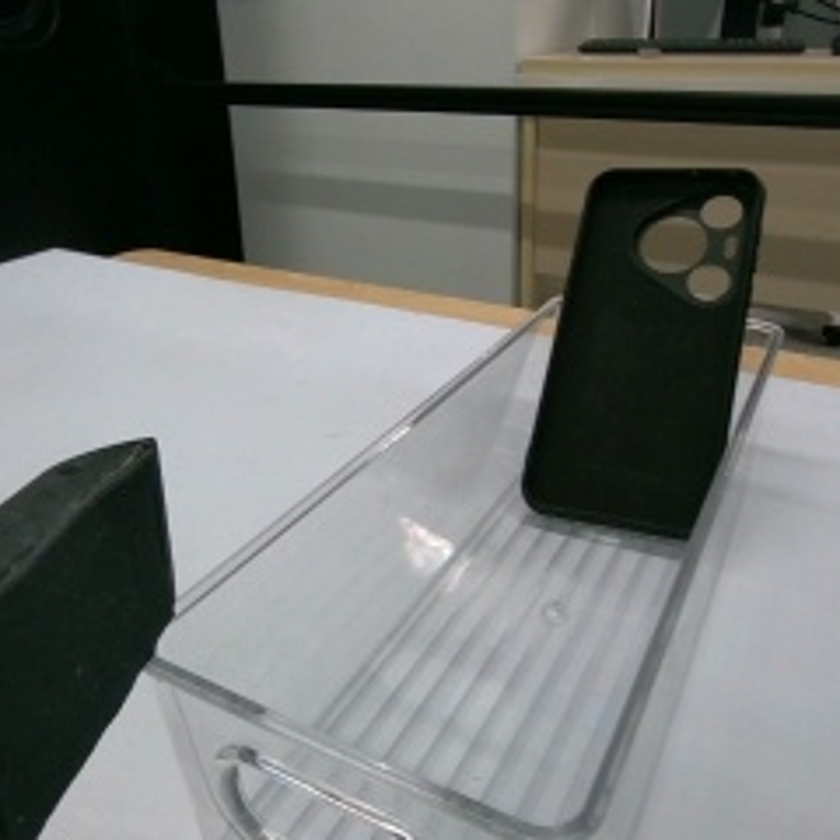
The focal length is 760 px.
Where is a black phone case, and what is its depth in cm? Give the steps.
Pixel: (649, 351)
Edge pixels: (557, 322), (738, 363)
Size in the image = √((738 - 557)² + (363 - 322)²) = 186 px
Physical size ≈ 7.8 cm
Depth = focal length · physical size / size in the image = 760 · 7.8 / 186 = 31.9 cm
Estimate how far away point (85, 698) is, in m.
0.07
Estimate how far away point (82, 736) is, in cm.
7.4
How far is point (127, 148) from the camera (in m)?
1.56
